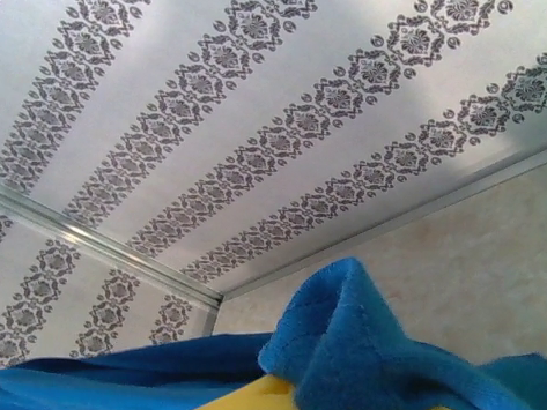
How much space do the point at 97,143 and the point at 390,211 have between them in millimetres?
475

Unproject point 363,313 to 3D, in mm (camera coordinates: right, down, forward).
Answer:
(15, 18, 74)

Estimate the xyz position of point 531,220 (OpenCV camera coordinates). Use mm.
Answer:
(289, 17, 487)

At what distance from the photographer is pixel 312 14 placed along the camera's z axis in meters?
0.490

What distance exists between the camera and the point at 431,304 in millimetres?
540

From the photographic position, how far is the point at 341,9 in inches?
18.79

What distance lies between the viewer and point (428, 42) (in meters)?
0.482

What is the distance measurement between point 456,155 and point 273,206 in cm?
31.1

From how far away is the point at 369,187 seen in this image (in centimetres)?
68.2

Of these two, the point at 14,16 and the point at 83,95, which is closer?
the point at 14,16

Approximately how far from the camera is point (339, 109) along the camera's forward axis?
58.0 centimetres

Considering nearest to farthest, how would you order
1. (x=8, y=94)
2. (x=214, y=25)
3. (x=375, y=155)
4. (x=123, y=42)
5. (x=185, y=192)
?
(x=214, y=25) < (x=123, y=42) < (x=375, y=155) < (x=8, y=94) < (x=185, y=192)

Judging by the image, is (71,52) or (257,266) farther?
(257,266)

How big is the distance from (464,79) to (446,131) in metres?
0.080

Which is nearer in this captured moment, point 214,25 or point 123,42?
point 214,25

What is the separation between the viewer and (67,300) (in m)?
0.911

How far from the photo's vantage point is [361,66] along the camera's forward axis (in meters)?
0.524

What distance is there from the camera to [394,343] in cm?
7.2

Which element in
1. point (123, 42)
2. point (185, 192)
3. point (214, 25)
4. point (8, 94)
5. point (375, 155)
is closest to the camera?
point (214, 25)

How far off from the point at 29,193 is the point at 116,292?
25.7 centimetres

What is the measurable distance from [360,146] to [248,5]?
9.20 inches

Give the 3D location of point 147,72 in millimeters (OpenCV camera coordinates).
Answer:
(-162, -172, 606)

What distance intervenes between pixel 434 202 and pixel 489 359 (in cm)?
25.2
